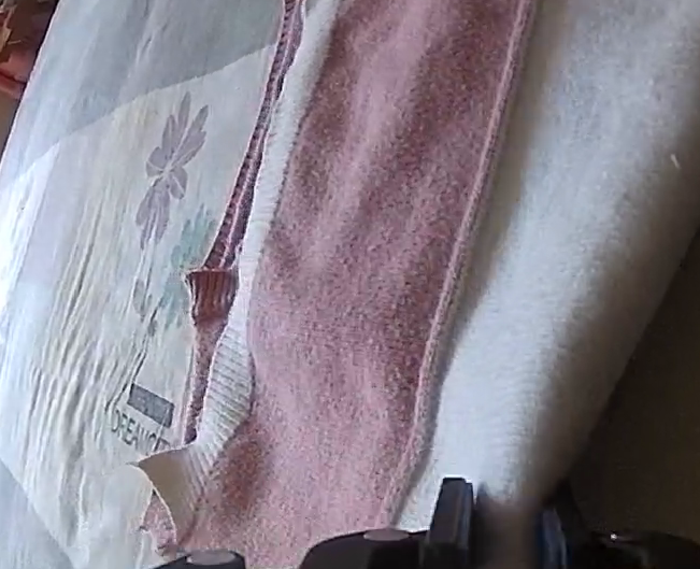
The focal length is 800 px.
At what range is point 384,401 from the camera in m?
0.222

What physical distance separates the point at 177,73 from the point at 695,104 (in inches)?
18.81

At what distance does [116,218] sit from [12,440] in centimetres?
26.5

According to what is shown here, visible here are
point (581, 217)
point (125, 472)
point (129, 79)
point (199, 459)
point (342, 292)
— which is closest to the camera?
point (581, 217)

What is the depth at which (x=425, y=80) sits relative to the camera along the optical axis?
25.1cm

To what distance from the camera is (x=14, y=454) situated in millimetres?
693

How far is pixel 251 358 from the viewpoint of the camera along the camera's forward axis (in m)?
0.309

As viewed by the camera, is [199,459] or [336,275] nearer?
[336,275]

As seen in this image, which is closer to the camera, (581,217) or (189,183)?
(581,217)

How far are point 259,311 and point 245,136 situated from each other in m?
0.158

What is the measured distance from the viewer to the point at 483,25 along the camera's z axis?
8.90 inches

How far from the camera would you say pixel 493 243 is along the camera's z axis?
0.650ft

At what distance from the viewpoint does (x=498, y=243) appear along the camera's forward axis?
7.74 inches

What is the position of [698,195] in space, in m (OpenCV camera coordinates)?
(0.072, -0.019, 0.157)

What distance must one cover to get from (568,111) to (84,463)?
0.426m

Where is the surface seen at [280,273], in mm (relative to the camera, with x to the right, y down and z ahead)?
(-26, -4, 301)

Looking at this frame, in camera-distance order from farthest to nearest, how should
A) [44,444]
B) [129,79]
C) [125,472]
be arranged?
[129,79], [44,444], [125,472]

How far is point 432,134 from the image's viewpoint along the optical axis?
0.239 metres

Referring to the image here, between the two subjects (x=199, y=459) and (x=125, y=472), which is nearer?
(x=199, y=459)

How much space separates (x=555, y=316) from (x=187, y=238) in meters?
0.329

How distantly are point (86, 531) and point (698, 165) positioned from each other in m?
0.441

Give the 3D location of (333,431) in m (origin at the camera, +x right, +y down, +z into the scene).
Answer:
(-0.005, 0.045, 0.245)

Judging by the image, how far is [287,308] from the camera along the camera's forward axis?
0.288m
